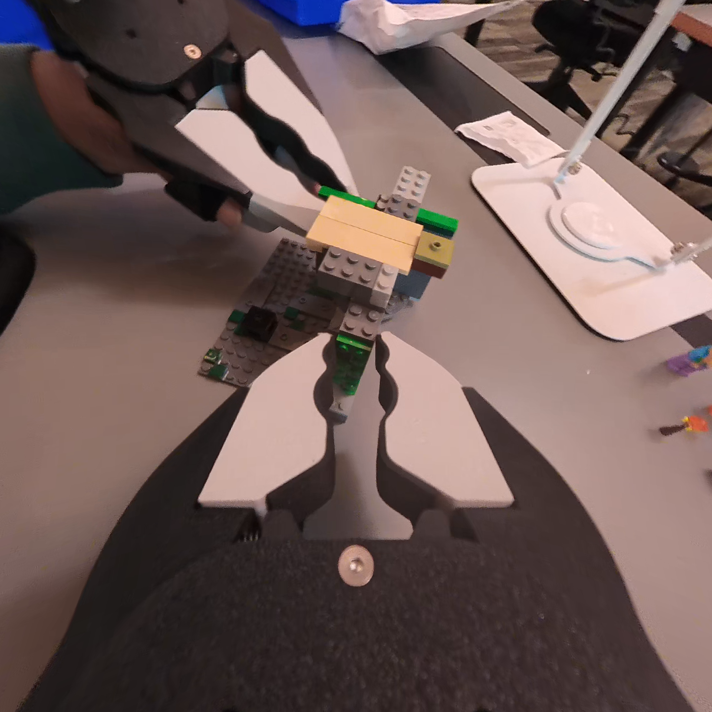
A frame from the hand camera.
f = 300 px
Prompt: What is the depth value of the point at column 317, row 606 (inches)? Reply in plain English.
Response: It's about 1.8 inches away.

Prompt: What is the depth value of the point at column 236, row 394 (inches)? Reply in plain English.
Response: It's about 3.6 inches away.

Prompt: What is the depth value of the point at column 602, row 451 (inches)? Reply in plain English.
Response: It's about 7.7 inches away.

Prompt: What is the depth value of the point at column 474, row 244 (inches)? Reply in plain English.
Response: It's about 10.8 inches away.

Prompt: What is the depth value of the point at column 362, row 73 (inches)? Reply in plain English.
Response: It's about 15.8 inches away.

